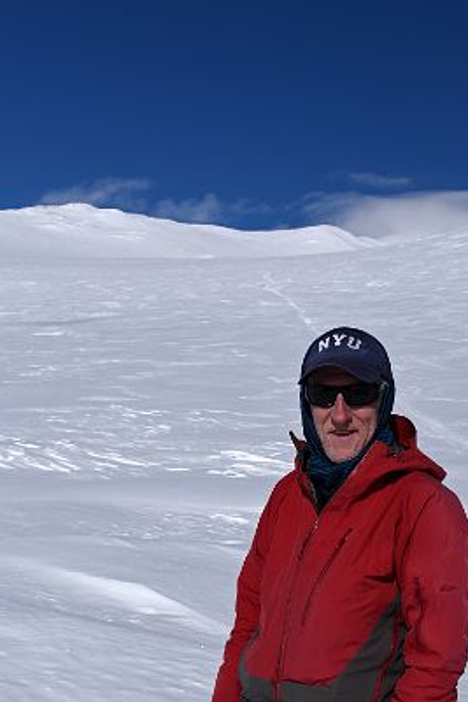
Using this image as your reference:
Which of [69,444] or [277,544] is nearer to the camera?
[277,544]

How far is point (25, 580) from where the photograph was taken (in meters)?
6.41

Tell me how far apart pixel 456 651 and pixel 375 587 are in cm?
21

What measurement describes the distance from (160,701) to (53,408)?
1091cm

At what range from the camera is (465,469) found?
12.1 metres

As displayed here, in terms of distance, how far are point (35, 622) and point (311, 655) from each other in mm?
3531

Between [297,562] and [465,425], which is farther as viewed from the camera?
[465,425]

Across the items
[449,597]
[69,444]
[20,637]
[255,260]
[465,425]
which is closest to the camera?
[449,597]

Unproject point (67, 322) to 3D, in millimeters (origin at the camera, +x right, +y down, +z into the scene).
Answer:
(-3904, -647, 26101)

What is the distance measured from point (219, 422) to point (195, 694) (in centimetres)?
981

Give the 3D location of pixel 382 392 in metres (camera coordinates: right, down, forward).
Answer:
(0.33, 0.09, 2.38)

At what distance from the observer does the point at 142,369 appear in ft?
63.9

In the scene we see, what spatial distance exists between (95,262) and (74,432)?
110ft

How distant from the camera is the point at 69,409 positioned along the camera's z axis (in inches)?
598

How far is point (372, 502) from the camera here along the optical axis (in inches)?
89.9

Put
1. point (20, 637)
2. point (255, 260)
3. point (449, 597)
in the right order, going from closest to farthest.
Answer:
point (449, 597) → point (20, 637) → point (255, 260)

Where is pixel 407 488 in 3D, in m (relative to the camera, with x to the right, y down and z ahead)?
(0.37, 0.29, 2.27)

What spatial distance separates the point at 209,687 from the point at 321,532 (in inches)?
115

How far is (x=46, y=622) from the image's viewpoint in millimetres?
5516

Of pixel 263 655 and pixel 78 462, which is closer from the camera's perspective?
pixel 263 655

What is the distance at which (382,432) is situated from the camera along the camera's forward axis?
238cm

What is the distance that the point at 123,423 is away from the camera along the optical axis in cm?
1431

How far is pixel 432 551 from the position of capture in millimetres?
2178
